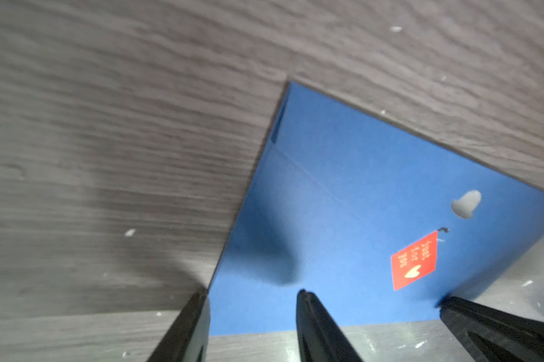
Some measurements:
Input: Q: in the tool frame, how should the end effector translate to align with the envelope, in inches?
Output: Shift it 1.7in to the right and 1.2in up.
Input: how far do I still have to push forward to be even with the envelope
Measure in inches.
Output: I'd say 0.5in.
